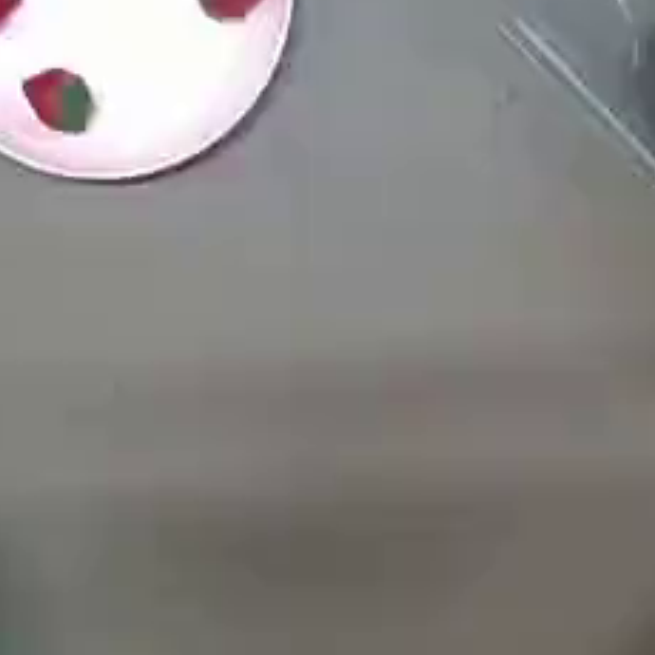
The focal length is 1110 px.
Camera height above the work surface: 606 millimetres.
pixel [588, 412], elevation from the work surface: 0 millimetres.
